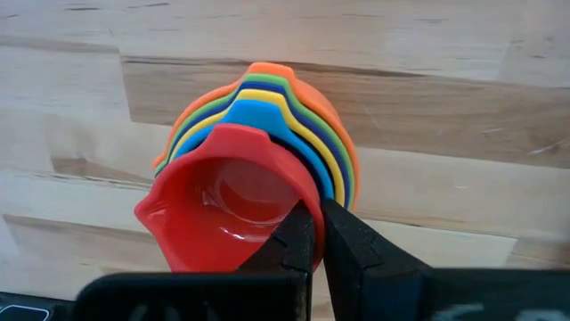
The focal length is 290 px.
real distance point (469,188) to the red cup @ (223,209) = 15.0 cm
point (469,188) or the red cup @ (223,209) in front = The red cup @ (223,209)
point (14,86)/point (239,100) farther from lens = Point (14,86)
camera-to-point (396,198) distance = 18.6 cm
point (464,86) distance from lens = 15.2 cm
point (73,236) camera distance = 22.9 cm
